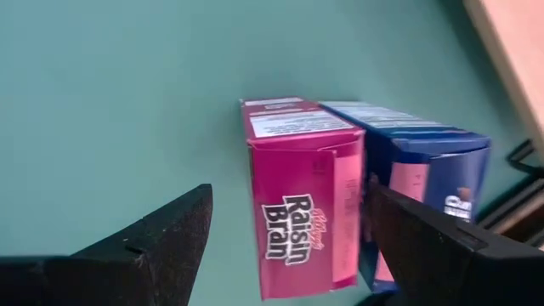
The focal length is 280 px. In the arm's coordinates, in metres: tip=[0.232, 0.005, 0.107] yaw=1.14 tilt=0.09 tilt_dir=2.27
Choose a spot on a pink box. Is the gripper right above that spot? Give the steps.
Pink box: at (303, 191)
Spot straight below the gripper: (295, 193)
Offset right in the image ≈ 0.003 m
Offset up in the image ≈ 0.000 m
Image right, in the arm's axes = (cos(yaw), sin(yaw)) = (cos(1.14), sin(1.14)) = (0.418, 0.909)
Image up, in the arm's axes = (-sin(yaw), cos(yaw)) = (-0.909, 0.418)
Move = offset right * image right + offset up * image up = 0.003 * (0.418, 0.909) + 0.000 * (-0.909, 0.418) = (0.001, 0.003) m
New position = tip + move = (0.232, 0.005) + (0.001, 0.003) = (0.233, 0.008) m
Distance to move = sqrt(0.001^2 + 0.003^2) = 0.003 m
Lined up (within 0.02 m)? 0.003 < 0.02, so yes
